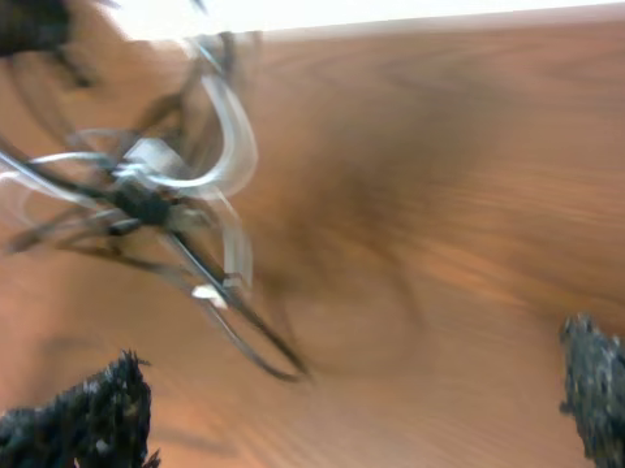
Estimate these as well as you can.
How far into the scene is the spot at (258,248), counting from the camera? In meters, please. About 0.429 meters.
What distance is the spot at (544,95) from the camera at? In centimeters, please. About 37.9 centimeters.
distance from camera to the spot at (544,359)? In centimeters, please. About 26.1 centimeters.
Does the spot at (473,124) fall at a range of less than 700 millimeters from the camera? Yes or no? Yes.
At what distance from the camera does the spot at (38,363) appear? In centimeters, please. About 48.0 centimeters.
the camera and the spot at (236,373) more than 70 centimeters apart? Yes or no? No.
